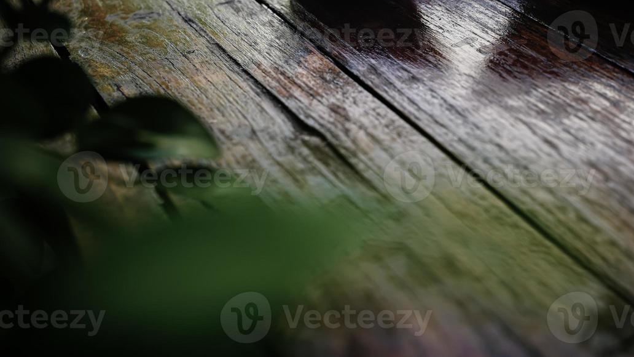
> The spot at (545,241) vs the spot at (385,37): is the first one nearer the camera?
Yes
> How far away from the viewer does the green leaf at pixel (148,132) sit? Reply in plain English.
About 35.5 centimetres from the camera.
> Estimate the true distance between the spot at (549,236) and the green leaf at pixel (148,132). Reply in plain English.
My estimate is 17.0 centimetres.
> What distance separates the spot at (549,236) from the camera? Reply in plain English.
About 40.9 centimetres from the camera.
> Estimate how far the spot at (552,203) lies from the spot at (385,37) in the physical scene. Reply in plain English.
Just about 18.0 centimetres.
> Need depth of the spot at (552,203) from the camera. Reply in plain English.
Depth: 42.7 centimetres.
